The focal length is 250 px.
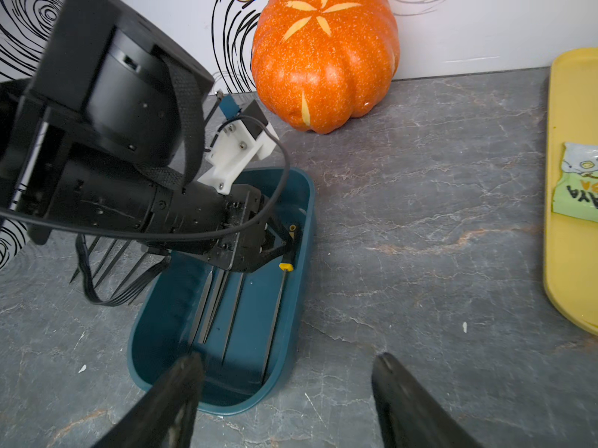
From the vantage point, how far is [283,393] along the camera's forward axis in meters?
0.240

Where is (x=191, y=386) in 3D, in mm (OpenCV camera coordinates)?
(-37, 52, 85)

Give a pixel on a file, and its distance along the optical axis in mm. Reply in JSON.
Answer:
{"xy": [279, 310], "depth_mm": 281}

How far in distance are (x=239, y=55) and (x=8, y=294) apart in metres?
0.638

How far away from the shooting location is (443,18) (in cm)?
41.2

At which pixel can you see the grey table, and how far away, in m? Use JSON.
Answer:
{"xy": [419, 232], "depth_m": 0.294}

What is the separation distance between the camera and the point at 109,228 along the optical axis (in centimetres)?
14.7

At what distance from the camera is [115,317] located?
0.337 metres

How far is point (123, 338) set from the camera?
0.317m

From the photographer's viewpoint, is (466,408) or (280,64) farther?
(280,64)

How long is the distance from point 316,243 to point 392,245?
9.0 centimetres

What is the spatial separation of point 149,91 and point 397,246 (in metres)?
0.266

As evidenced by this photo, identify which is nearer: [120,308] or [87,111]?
[87,111]

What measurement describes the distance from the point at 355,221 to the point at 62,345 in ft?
1.421

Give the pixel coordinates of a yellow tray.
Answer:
(594,271)

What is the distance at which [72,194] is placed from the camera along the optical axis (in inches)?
5.14

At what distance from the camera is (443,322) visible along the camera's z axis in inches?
9.46

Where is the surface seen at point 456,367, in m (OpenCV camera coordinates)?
(0.133, 0.114, 0.221)

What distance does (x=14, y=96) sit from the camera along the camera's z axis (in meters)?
0.133

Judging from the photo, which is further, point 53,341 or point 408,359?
point 53,341

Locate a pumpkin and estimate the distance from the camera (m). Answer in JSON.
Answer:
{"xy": [322, 65], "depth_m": 0.332}

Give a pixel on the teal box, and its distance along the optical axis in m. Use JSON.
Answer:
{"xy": [142, 349], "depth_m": 0.240}
